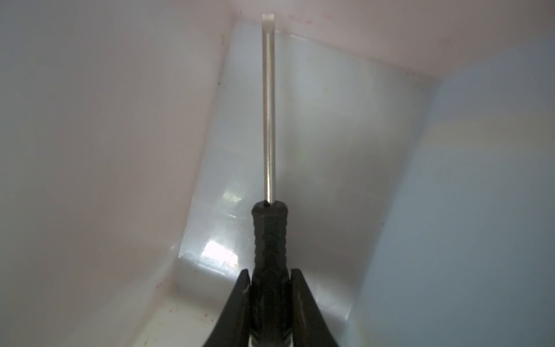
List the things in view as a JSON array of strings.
["screwdriver", "bin", "gripper fingers"]
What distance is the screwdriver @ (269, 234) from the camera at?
Roughly 0.085 meters.
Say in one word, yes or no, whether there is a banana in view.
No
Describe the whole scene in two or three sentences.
A screwdriver with a black handle and a silver metal shaft is seen from above, against the smooth, pale inside of what looks like a bin. Two dark gripper fingers are on either side of the handle at the bottom of the view. Light reflects off the shiny surface below.
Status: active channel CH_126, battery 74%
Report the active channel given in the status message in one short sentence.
The active channel is CH_126.
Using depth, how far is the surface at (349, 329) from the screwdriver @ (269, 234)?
About 0.081 meters apart.
